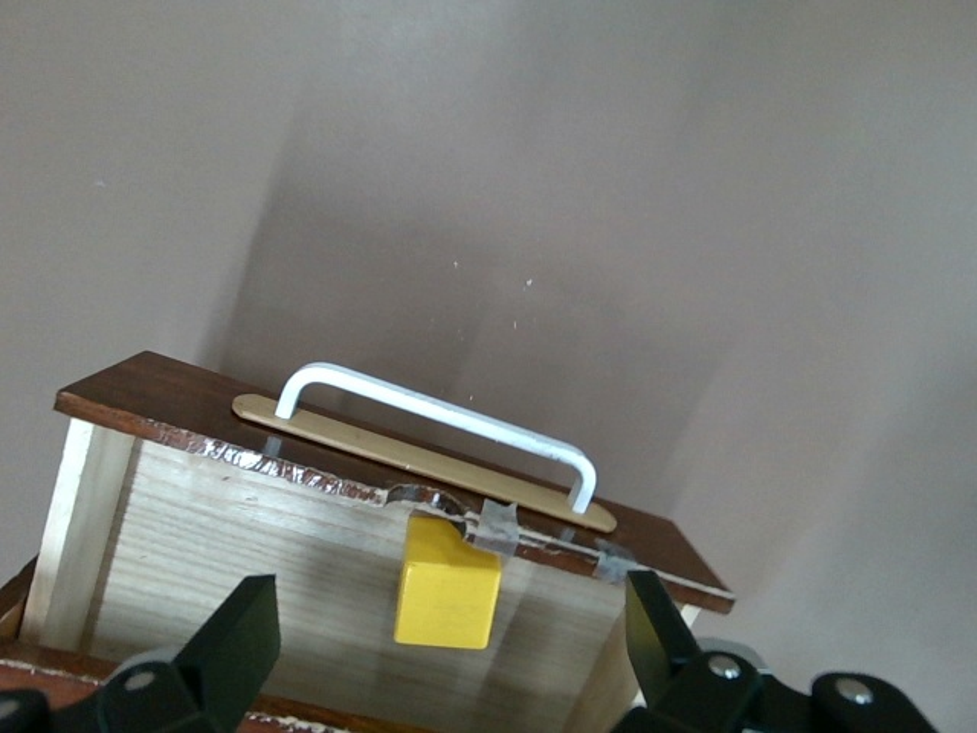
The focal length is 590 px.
Q: Quick one: gripper-relative move to the white handle @ column 321, row 373, all three components?
A. 7 centimetres to the right, then 4 centimetres down, then 12 centimetres forward
B. 7 centimetres to the left, then 4 centimetres down, then 12 centimetres forward
C. 7 centimetres to the left, then 4 centimetres up, then 12 centimetres forward
D. 7 centimetres to the right, then 4 centimetres up, then 12 centimetres forward
A: C.
